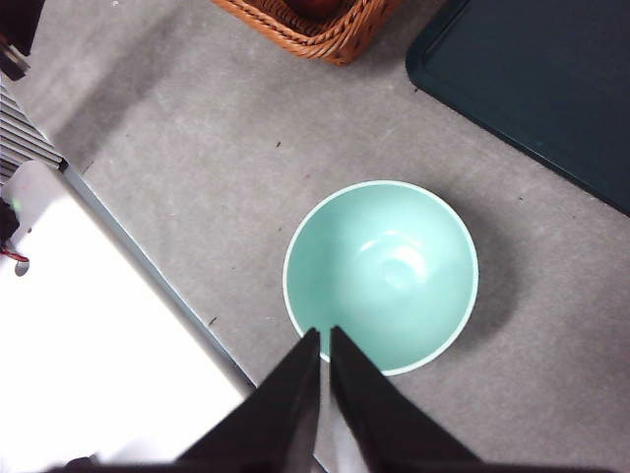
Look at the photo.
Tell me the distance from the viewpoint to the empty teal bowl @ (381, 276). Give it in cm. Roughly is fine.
31
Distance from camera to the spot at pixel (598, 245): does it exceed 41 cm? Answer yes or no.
no
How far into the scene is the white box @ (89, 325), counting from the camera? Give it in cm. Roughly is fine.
40
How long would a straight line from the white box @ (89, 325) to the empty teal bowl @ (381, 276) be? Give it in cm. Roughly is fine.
27
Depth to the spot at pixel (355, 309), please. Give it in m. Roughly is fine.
0.30
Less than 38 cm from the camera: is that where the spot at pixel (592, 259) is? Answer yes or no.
yes
